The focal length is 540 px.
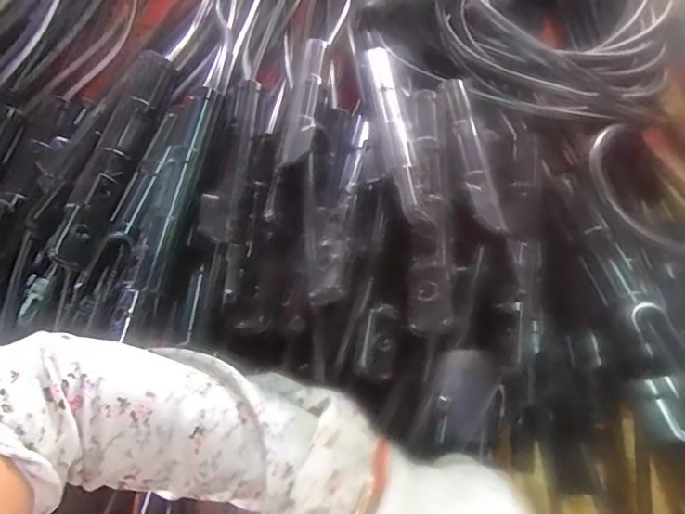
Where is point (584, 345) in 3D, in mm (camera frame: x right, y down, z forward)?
(170, 62, 379)

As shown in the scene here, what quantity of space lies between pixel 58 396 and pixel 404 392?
0.194m

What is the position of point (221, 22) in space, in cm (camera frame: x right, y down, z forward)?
(-12.3, -23.8, 54.6)

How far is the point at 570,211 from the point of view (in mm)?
398

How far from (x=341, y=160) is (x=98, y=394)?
0.224 m

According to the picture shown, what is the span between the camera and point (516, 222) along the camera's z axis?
15.80 inches

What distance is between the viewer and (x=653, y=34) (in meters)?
0.546

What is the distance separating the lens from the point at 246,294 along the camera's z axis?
338mm

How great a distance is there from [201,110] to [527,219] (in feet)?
0.827

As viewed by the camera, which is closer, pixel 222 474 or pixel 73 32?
pixel 222 474

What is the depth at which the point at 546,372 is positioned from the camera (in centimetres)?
36.5

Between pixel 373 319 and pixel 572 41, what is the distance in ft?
1.413

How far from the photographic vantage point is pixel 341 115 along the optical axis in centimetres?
42.6

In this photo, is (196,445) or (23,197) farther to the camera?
(23,197)

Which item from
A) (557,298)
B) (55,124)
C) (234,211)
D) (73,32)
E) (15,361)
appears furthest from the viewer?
(73,32)

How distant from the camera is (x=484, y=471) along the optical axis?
0.323m

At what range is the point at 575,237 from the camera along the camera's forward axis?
1.299 ft

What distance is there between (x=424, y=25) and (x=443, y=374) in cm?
33.5

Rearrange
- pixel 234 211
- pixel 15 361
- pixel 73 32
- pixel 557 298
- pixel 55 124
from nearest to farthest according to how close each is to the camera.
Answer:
pixel 15 361, pixel 234 211, pixel 557 298, pixel 55 124, pixel 73 32

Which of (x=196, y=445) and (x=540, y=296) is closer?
(x=196, y=445)

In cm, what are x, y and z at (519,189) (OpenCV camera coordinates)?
(13.0, -4.9, 39.4)

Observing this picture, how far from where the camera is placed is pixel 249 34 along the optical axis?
0.553 metres

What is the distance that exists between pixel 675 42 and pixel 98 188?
0.554 meters
